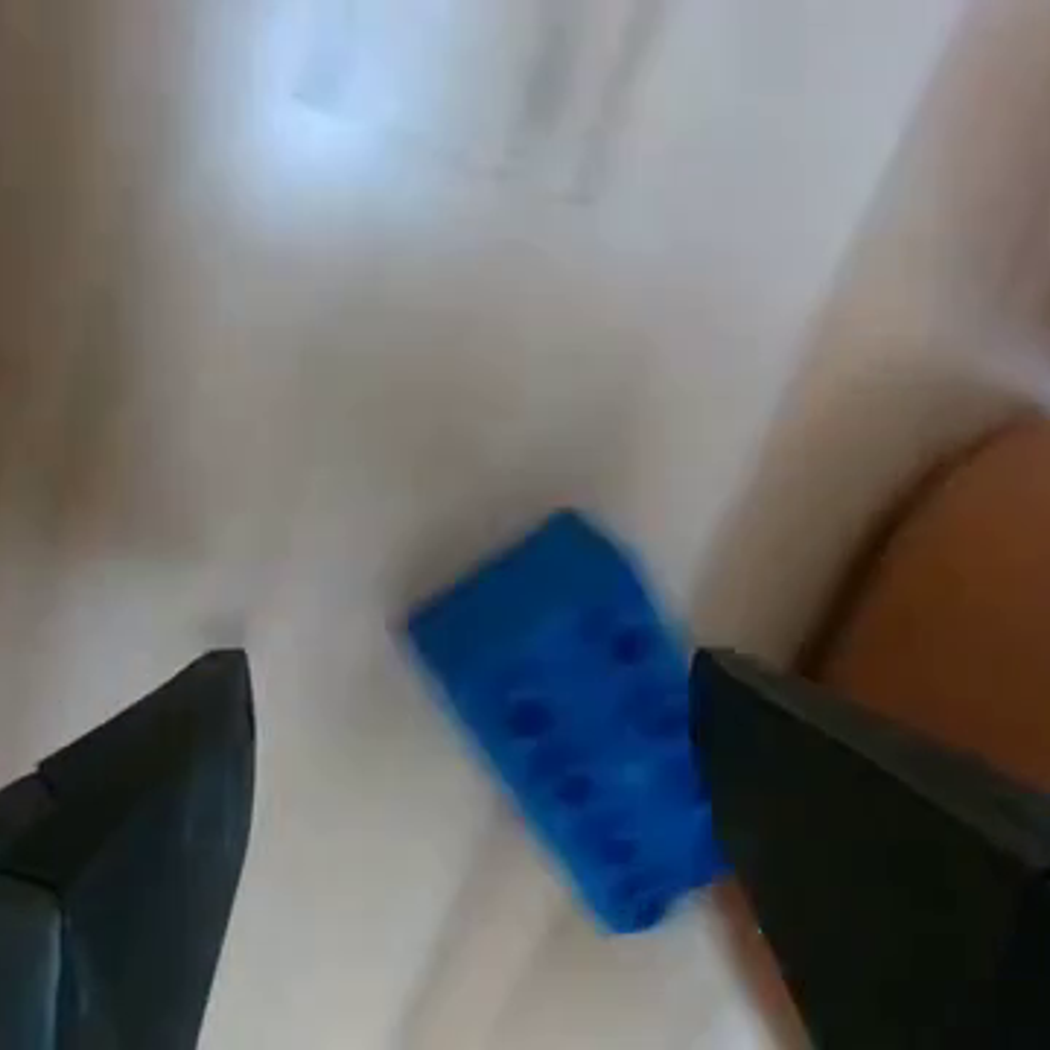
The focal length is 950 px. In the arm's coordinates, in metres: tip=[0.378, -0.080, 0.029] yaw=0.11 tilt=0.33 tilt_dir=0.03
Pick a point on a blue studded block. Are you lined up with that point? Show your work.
Blue studded block: pixel (567, 716)
Spot straight below the gripper: (398, 579)
Offset right in the picture ≈ 0.017 m
Offset up in the picture ≈ -0.015 m
Picture right, in the arm's axes = (cos(yaw), sin(yaw)) = (cos(0.11), sin(0.11)) = (0.994, 0.110)
Picture up, in the arm's axes = (-sin(yaw), cos(yaw)) = (-0.110, 0.994)
Move = offset right × picture right + offset up × picture up = 0.017 × (0.994, 0.110) + (-0.015) × (-0.110, 0.994) = (0.019, -0.013) m
New position = tip + move = (0.378, -0.080) + (0.019, -0.013) = (0.397, -0.093) m
Length of the move = √(0.019² + (-0.013)²) = 0.023 m
Lined up (within 0.02 m)? 0.023 ≥ 0.02, so no
